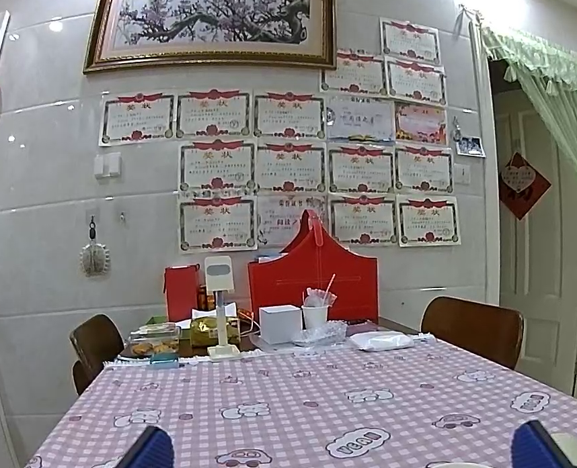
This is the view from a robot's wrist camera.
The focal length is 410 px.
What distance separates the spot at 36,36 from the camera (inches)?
Around 52.8 in.

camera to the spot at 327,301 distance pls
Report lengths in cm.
Around 110.7 cm.

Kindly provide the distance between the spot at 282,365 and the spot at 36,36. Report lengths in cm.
Around 161.3 cm.

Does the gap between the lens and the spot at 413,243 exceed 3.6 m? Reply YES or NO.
NO.

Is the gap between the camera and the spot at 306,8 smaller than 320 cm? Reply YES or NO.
YES.

